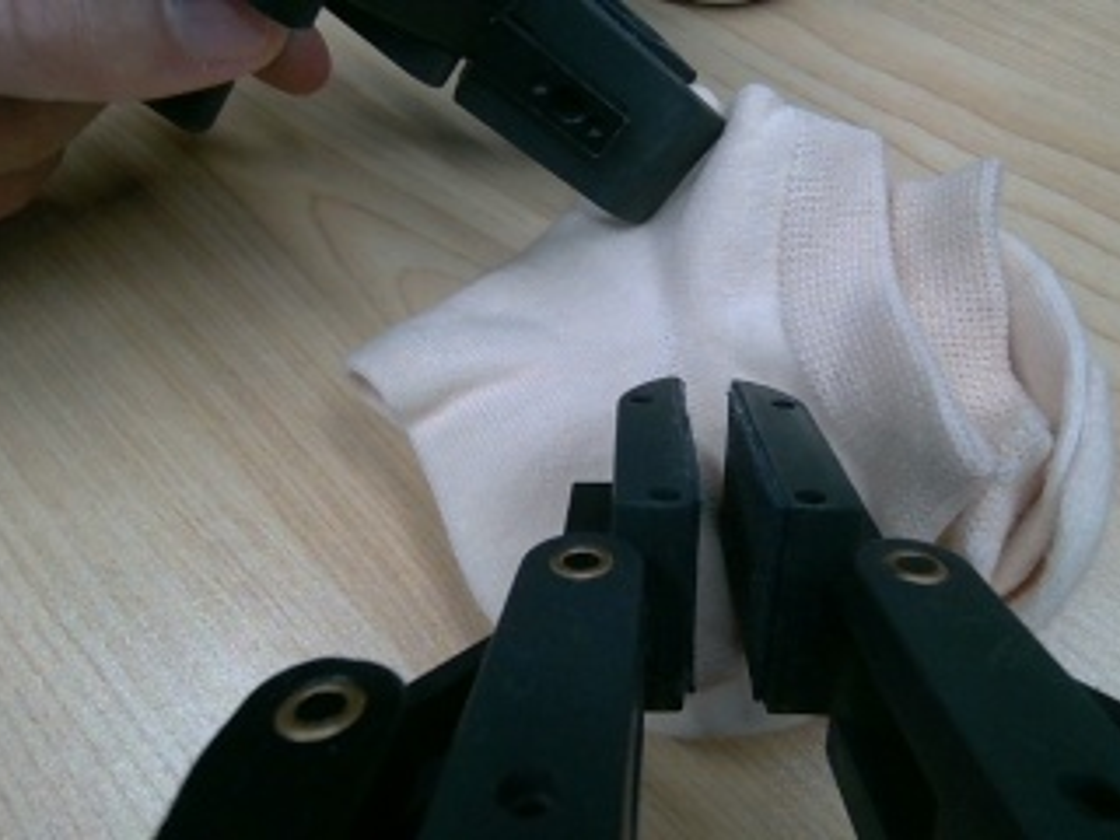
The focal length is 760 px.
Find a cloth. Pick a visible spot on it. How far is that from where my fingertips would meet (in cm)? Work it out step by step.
Where the fingertips would meet: at (703, 463), depth ≈ 11.2 cm
Cloth: at (827, 281), depth ≈ 10.2 cm
Forward = object depth - fingertip depth = 10.2 - 11.2 = -1.0 cm
Right of the fingertips ≈ 1.6 cm
Down from the fingertips ≈ -2.5 cm
Straight-line distance = √(forward² + right² + down²) = √((-1.0)² + 1.6² + (-2.5)²) = 3.1 cm
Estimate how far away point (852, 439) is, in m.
0.09
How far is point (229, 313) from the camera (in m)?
0.14
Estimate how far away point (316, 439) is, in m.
0.13
